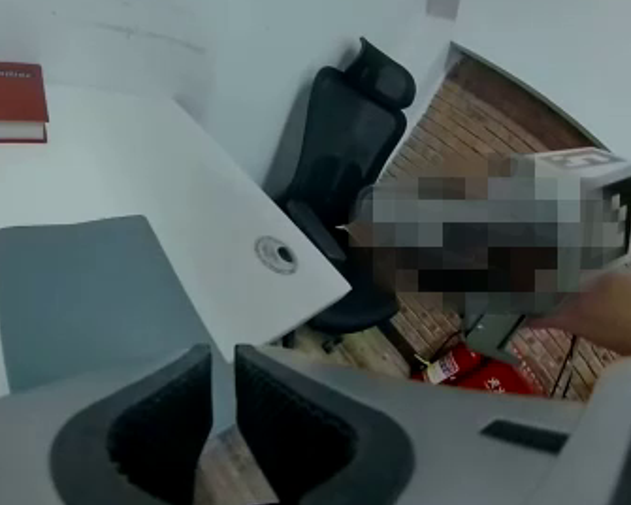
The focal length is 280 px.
The depth gap between the surface at (125, 140) and the farther surface at (404, 328) is 1328 mm.
The depth gap between the surface at (336, 379) and the farther surface at (347, 151) is 979 mm.
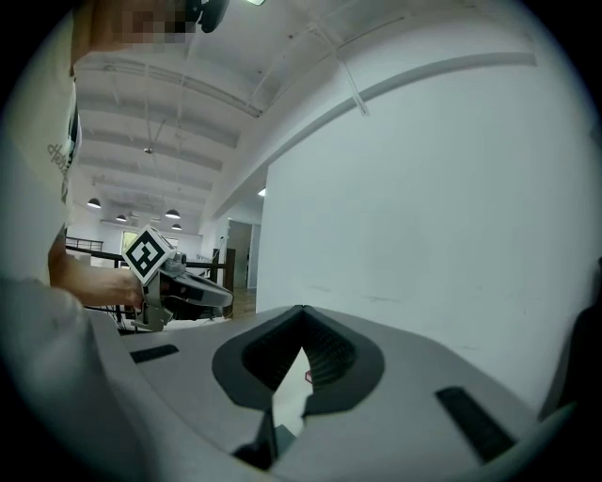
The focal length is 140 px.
The depth gap between the surface at (419, 262) and the farther surface at (236, 194) is 1699 mm.
The depth gap between the surface at (237, 313) and the farther surface at (245, 270) is 2266 mm.
